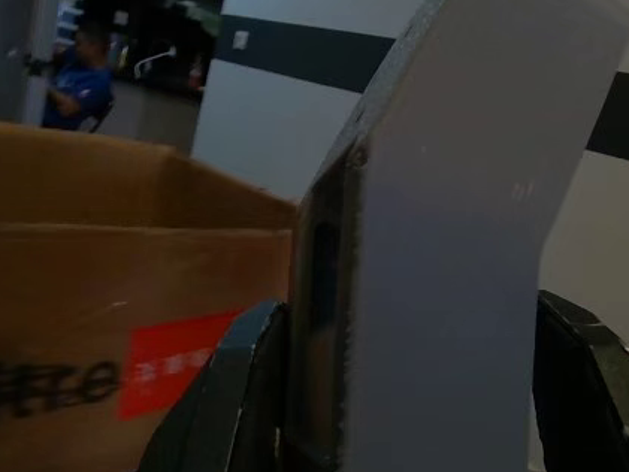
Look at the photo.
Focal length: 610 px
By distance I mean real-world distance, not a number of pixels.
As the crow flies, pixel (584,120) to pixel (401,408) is 2.0 inches.
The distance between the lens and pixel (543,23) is 3.3 inches.
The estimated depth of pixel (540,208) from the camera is 3.2 inches.
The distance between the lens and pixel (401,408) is 2.8 inches.
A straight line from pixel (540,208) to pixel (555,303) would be 0.7 inches long.
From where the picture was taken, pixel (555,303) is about 3.6 inches away.
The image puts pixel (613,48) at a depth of 3.5 inches.
